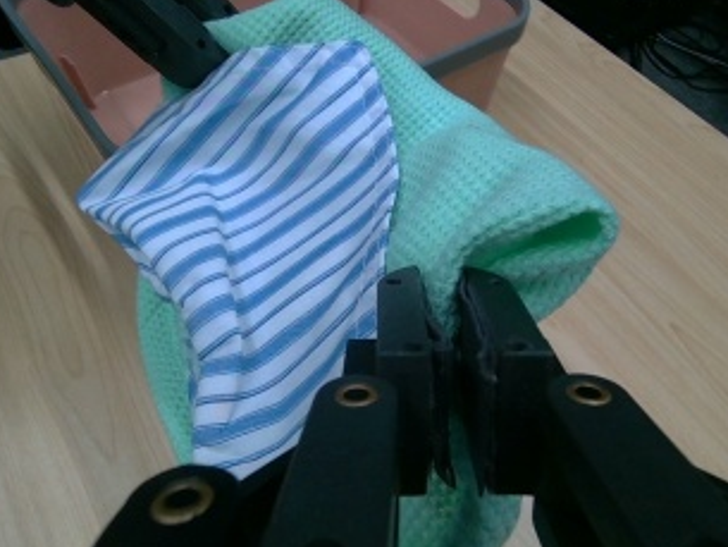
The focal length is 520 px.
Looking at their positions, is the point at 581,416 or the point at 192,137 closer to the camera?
the point at 581,416

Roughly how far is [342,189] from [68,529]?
0.669 ft

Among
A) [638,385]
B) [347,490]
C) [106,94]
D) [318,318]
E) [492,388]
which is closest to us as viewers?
[347,490]

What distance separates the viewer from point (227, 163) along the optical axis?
6.14 inches

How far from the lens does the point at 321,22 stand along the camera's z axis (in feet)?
0.507

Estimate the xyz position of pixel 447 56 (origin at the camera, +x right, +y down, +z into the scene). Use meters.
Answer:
(0.046, -0.120, 0.283)

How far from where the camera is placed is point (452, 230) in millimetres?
104

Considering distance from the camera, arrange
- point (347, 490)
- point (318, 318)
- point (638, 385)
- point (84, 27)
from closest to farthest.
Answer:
point (347, 490), point (318, 318), point (638, 385), point (84, 27)

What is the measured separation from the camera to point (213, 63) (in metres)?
0.163

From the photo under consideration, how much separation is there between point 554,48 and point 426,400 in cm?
45.9

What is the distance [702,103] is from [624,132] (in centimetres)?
140.2

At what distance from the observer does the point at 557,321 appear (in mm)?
298

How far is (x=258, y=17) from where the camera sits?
15.9 centimetres

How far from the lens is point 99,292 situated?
0.967 feet

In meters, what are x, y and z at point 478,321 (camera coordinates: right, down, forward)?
(0.019, 0.008, 0.085)

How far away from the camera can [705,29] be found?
168.0cm

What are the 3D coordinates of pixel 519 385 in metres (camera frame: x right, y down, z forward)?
(0.022, 0.016, 0.073)

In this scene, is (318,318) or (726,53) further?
(726,53)

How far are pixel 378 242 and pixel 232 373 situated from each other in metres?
0.044

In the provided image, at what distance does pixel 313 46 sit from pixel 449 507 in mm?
125

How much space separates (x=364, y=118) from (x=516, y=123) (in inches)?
11.36

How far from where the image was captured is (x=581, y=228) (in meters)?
0.101

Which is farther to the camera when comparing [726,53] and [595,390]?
[726,53]
